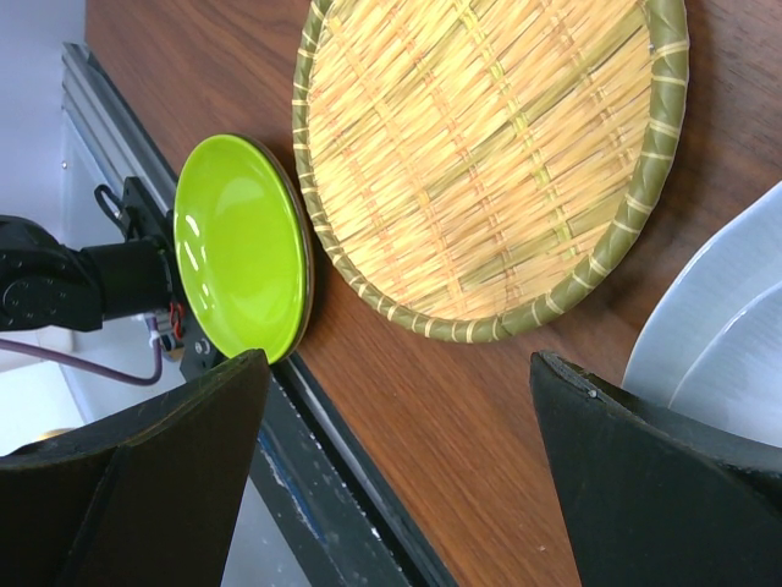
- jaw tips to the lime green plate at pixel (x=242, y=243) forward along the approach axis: 16.0 centimetres
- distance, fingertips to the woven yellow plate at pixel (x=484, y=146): 9.5 centimetres
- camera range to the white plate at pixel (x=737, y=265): 11.5 centimetres
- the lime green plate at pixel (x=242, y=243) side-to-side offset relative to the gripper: left by 10.8 centimetres
